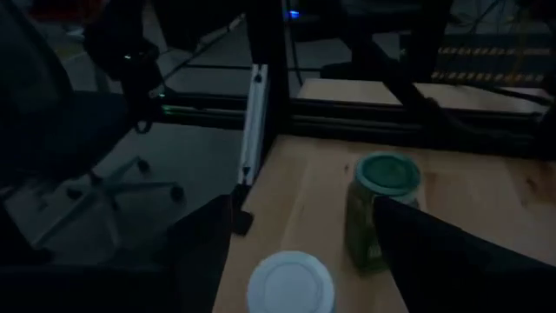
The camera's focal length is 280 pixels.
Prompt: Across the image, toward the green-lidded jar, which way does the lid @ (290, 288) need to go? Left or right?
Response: Right

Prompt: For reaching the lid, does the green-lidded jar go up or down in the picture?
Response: Down

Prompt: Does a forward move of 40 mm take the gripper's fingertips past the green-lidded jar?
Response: No

